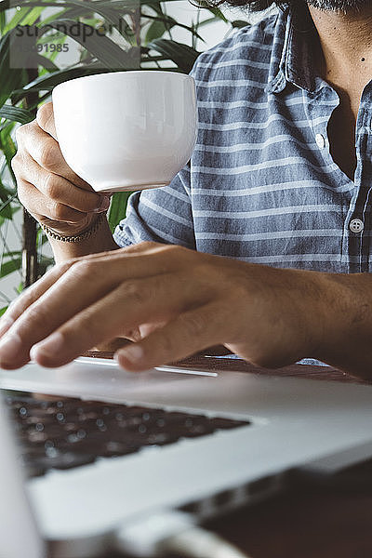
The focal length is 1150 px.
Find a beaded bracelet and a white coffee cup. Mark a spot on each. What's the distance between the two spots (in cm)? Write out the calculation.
Beaded bracelet: pixel (76, 236), depth ≈ 103.0 cm
White coffee cup: pixel (126, 126), depth ≈ 73.9 cm
Offset across the image ≈ 8.5 cm
Depth offset = 103.0 - 73.9 = 29.1 cm
Straight-line distance = sqrt(offset across the image^2 + depth offset^2) = sqrt(8.5^2 + 29.1^2) = 30.3 cm
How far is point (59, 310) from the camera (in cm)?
62.6
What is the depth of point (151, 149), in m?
0.75
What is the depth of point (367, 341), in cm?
74.5
